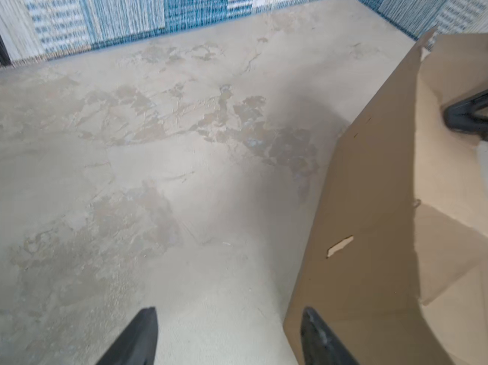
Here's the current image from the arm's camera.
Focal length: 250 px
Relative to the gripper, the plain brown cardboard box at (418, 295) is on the right.
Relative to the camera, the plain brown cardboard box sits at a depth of 4 inches.
